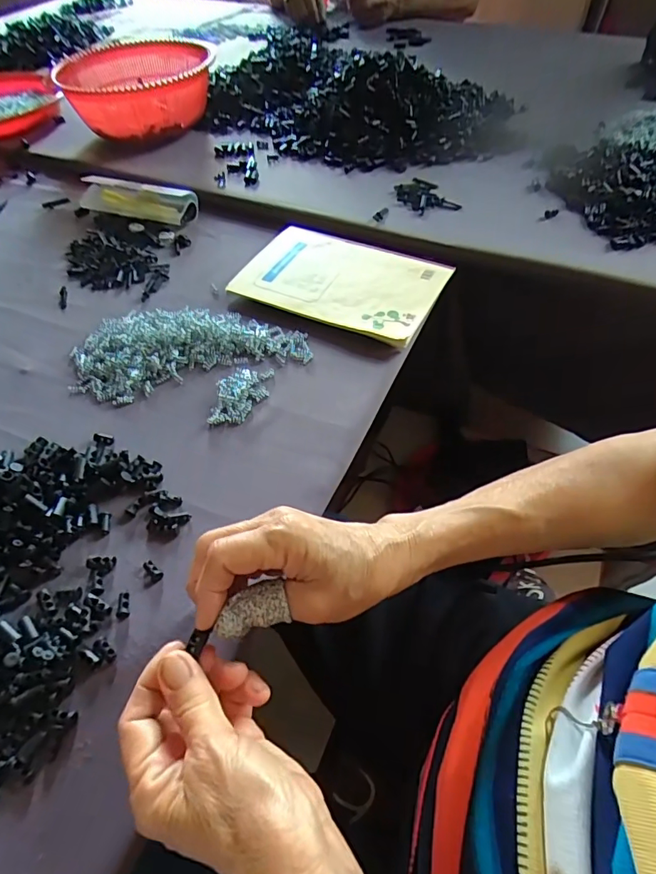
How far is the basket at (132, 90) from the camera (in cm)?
72.9
